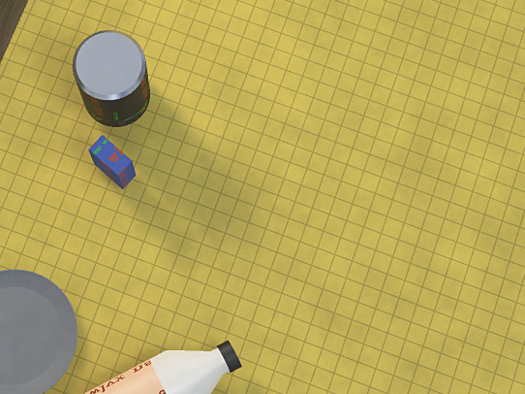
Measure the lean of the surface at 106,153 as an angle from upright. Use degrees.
90 degrees.
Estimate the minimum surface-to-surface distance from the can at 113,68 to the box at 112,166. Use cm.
2.6 cm.
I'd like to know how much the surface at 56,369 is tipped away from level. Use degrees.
24 degrees.
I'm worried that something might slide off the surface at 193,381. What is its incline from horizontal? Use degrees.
31 degrees.
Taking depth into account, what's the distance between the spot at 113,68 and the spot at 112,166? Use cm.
10.0 cm.
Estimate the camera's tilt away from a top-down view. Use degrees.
12 degrees.
